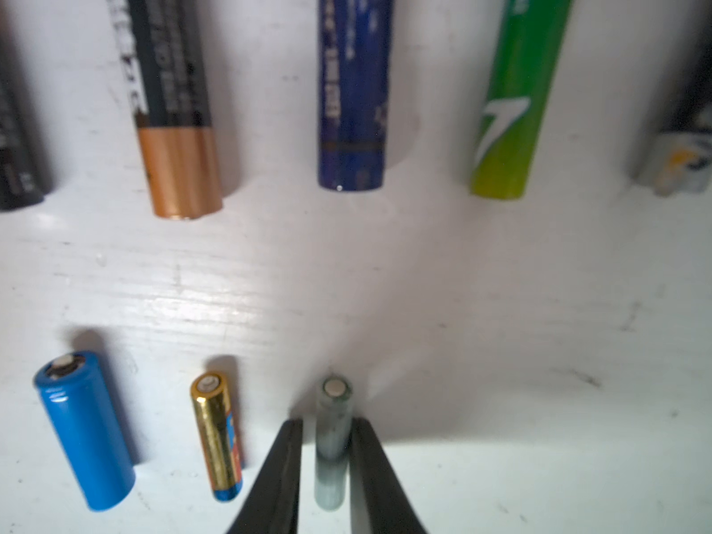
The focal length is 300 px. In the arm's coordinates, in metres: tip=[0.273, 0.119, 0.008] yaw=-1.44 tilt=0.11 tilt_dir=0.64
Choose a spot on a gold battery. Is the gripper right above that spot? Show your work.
Gold battery: pixel (217, 434)
Going straight down, the gripper lands at: (321, 436)
Gap right in the image ~ -0.029 m
Gap up in the image ~ 0.009 m
Image right, in the arm's axes = (cos(yaw), sin(yaw)) = (cos(-1.44), sin(-1.44)) = (0.130, -0.991)
Image up, in the arm's axes = (-sin(yaw), cos(yaw)) = (0.991, 0.130)
Move = gap right * image right + gap up * image up = -0.029 * (0.130, -0.991) + 0.009 * (0.991, 0.130) = (0.005, 0.030) m
New position = tip + move = (0.273, 0.119) + (0.005, 0.030) = (0.278, 0.149) m
Distance to move = sqrt(0.005**2 + 0.030**2) = 0.030 m
Lined up (within 0.02 m)? 0.030 >= 0.02, so no
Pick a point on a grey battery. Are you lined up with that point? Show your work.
Grey battery: pixel (334, 402)
Going straight down, the gripper lands at: (321, 436)
Gap right in the image ~ 0.004 m
Gap up in the image ~ 0.021 m
Image right, in the arm's axes = (cos(yaw), sin(yaw)) = (cos(-1.44), sin(-1.44)) = (0.130, -0.991)
Image up, in the arm's axes = (-sin(yaw), cos(yaw)) = (0.991, 0.130)
Move = gap right * image right + gap up * image up = 0.004 * (0.130, -0.991) + 0.021 * (0.991, 0.130) = (0.021, -0.001) m
New position = tip + move = (0.273, 0.119) + (0.021, -0.001) = (0.294, 0.118) m
Distance to move = sqrt(0.021**2 + (-0.001)**2) = 0.021 m
Lined up (within 0.02 m)? 0.021 >= 0.02, so no
